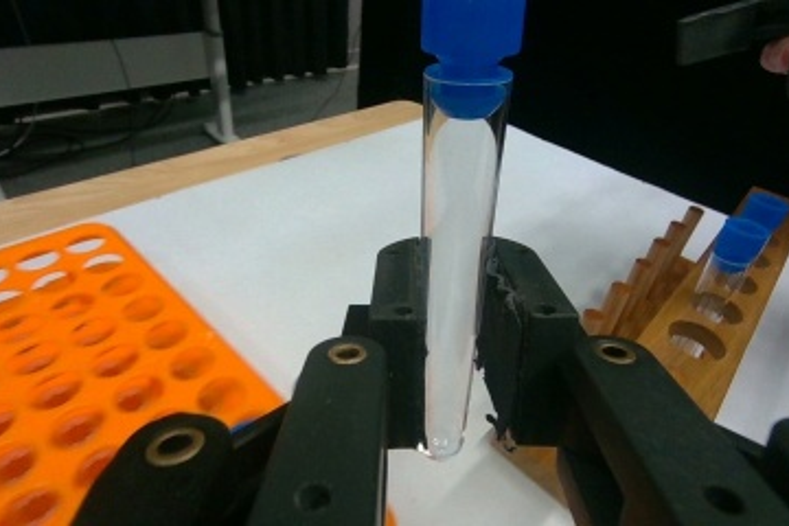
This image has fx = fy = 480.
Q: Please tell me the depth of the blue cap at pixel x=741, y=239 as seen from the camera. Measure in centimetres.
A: 18.9 centimetres from the camera.
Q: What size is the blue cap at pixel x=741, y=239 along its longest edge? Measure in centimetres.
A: I'd say 2.2 centimetres.
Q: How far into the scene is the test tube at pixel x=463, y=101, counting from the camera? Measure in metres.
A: Somewhere near 0.064 metres.
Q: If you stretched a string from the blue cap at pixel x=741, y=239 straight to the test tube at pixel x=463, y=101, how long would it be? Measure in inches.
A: Somewhere around 7.0 inches.
